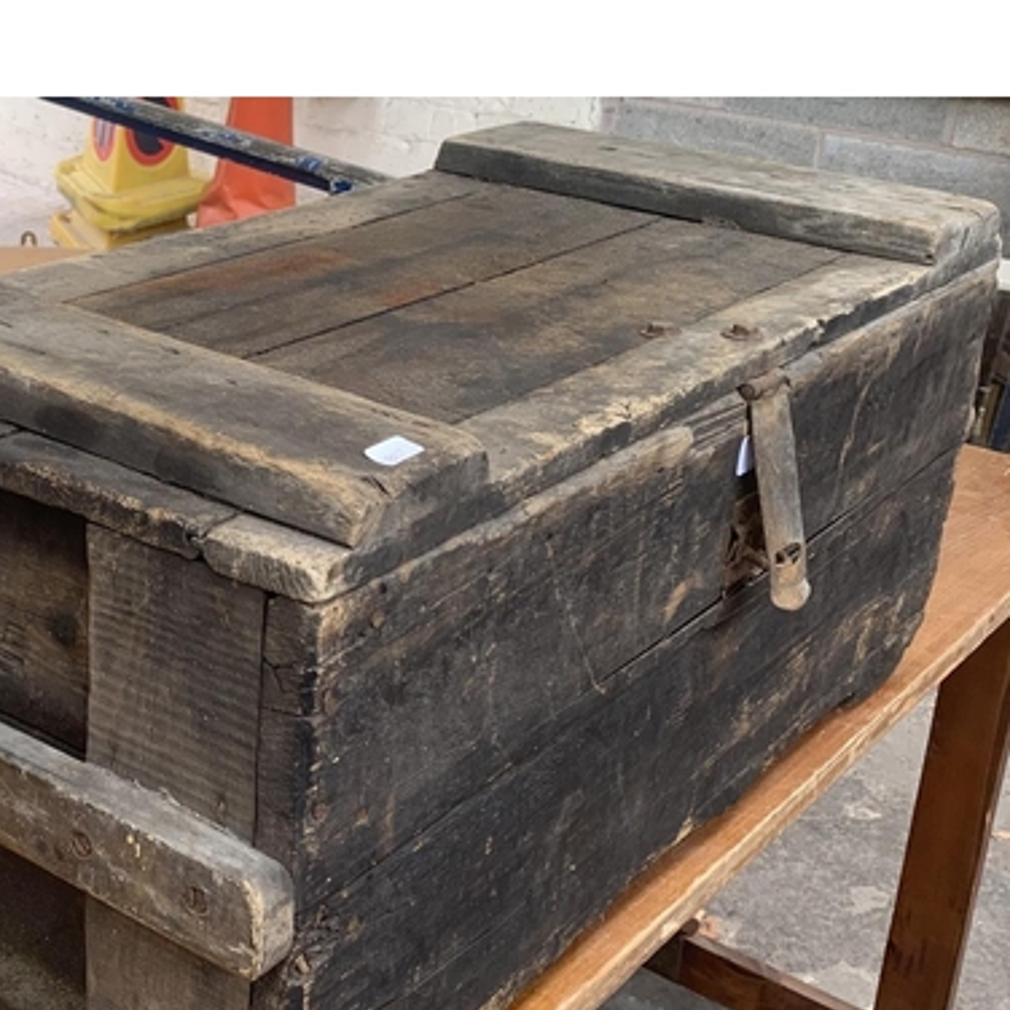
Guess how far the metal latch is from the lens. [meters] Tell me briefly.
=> The metal latch sits 1.60 meters from the camera.
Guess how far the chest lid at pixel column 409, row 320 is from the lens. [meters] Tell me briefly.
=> The chest lid at pixel column 409, row 320 sits 1.62 meters from the camera.
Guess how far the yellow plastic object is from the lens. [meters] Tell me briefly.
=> The yellow plastic object sits 4.99 meters from the camera.
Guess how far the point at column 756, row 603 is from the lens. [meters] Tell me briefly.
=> The point at column 756, row 603 sits 1.70 meters from the camera.
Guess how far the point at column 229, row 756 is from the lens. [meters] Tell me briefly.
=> The point at column 229, row 756 sits 1.35 meters from the camera.
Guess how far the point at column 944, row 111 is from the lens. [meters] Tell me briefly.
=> The point at column 944, row 111 sits 3.72 meters from the camera.
